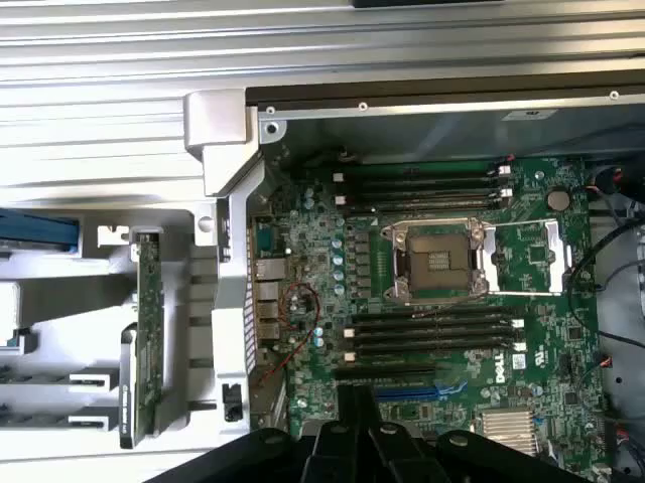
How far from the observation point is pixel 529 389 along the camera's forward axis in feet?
1.173

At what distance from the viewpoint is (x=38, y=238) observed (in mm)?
295

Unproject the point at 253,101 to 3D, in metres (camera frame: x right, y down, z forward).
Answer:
(-0.037, -0.079, 0.215)

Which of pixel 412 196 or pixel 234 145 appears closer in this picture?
pixel 234 145

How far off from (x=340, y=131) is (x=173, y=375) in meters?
0.273

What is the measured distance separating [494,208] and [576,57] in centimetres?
17.9

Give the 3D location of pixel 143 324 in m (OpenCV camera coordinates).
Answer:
(-0.138, 0.061, 0.305)

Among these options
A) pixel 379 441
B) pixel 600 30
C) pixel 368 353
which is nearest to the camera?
pixel 379 441

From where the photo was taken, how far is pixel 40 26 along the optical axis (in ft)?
1.300

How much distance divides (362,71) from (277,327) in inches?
10.12

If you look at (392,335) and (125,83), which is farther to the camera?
(125,83)

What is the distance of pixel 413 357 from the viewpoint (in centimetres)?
35.9

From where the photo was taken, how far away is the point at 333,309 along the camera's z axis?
0.360 m

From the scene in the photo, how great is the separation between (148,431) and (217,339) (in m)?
0.175

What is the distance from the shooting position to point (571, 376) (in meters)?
0.358

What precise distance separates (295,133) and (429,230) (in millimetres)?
172

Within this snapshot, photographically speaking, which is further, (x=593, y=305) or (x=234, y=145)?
(x=593, y=305)

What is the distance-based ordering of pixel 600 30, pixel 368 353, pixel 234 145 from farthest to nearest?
pixel 600 30, pixel 368 353, pixel 234 145

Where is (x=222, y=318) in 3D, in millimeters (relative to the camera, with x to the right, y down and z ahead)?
(-52, 38, 208)

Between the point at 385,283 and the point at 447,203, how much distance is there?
0.093 metres

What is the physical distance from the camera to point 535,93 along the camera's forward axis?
216 mm

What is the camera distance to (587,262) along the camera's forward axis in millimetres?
357

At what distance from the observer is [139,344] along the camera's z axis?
298 millimetres
